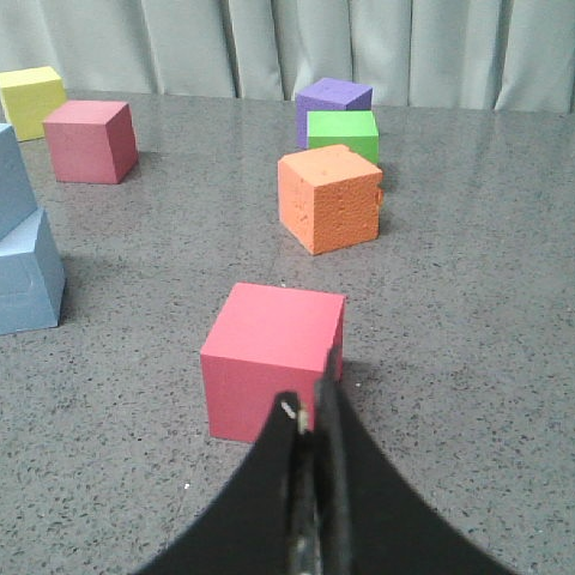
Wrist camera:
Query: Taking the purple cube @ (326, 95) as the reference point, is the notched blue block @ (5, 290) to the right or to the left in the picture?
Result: Left
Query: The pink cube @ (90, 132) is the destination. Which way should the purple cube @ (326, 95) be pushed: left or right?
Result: Left
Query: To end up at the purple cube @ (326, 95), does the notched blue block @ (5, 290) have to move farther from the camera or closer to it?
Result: Farther
